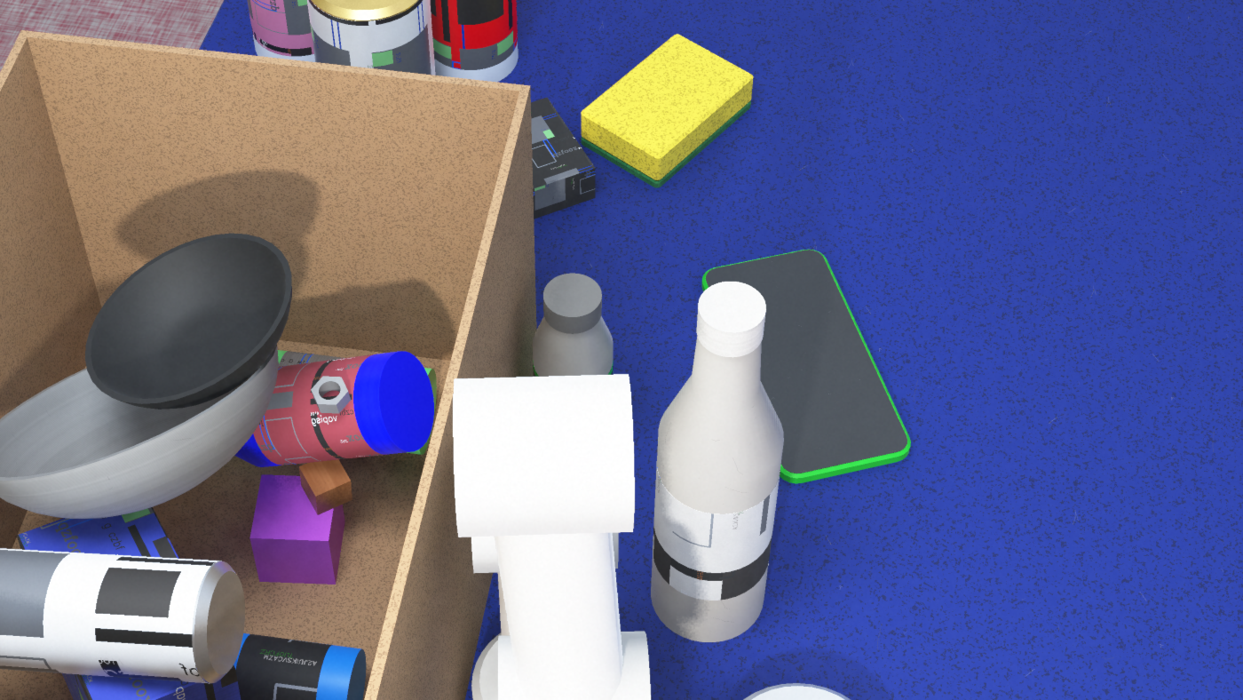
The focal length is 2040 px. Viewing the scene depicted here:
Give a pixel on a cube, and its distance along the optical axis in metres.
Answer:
[294,535], 1.046 metres

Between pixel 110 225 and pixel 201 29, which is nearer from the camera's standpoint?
pixel 110 225

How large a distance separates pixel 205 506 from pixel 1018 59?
614mm

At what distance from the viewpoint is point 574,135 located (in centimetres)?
129.8

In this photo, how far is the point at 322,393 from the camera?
1001 mm

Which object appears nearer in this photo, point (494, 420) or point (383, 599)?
point (494, 420)

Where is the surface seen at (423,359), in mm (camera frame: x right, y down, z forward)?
(-114, 5, 1174)

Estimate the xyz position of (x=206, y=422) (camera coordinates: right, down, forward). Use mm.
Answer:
(-186, 32, 911)

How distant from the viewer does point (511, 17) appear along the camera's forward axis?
1303 mm

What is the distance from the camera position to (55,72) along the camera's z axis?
40.94 inches

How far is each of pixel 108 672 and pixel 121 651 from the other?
19mm

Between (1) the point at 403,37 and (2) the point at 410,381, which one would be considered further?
(1) the point at 403,37

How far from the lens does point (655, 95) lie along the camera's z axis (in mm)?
1281

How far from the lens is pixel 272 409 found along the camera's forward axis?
1022mm

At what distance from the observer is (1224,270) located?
123.2 cm

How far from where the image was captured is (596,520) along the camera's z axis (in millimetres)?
718

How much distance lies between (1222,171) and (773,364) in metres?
0.34

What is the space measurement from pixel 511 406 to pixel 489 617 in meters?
0.37

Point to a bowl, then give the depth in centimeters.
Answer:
(191, 322), 99.4 centimeters
